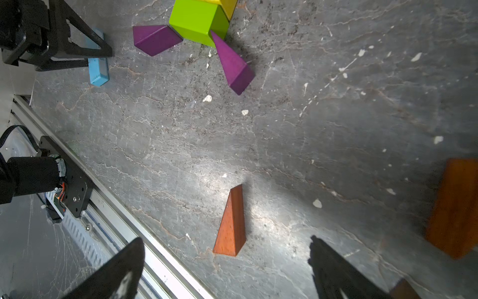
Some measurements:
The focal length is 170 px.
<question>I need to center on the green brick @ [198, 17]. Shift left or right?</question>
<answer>left</answer>
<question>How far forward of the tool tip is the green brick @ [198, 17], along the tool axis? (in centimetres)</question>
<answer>about 15.8 centimetres</answer>
